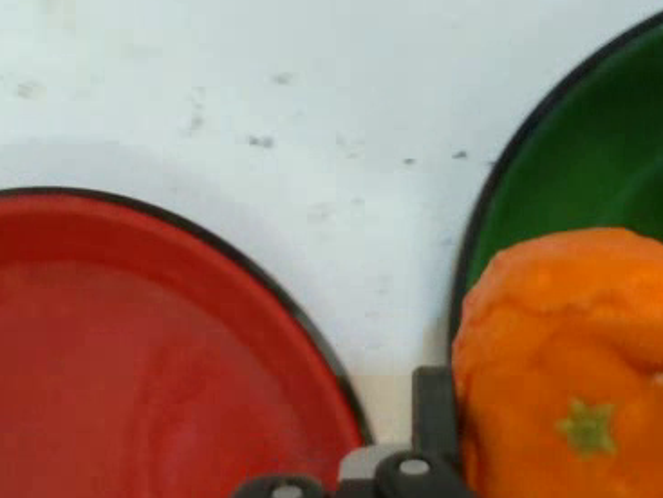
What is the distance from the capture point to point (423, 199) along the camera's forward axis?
0.379 m

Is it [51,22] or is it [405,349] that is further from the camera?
[51,22]

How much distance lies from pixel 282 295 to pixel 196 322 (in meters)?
0.047

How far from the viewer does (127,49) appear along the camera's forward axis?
41.3 cm

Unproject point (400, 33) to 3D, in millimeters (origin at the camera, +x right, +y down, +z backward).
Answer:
(24, -77, -388)

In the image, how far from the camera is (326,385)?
34.4 centimetres

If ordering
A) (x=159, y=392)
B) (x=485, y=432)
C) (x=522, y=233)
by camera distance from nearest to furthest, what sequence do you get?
(x=485, y=432) < (x=522, y=233) < (x=159, y=392)

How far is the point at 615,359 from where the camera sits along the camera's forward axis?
158mm

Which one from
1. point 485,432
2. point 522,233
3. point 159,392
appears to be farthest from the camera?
point 159,392

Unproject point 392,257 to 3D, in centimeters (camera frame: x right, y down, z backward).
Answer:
(2.1, 0.3, -37.9)

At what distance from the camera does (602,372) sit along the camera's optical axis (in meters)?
0.159

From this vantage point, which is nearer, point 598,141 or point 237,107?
point 598,141

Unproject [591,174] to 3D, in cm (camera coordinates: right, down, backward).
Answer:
(8.5, -2.5, -35.4)

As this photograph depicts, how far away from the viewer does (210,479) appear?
14.99 inches

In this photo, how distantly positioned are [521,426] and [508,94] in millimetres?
231

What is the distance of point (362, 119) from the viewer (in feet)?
1.271

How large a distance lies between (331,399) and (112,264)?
0.097 metres

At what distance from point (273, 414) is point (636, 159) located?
150 millimetres

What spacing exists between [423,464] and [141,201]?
249mm

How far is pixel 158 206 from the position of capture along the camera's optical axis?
40.2cm

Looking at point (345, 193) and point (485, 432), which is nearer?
point (485, 432)

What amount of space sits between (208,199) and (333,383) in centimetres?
9.3

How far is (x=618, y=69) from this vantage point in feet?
1.107
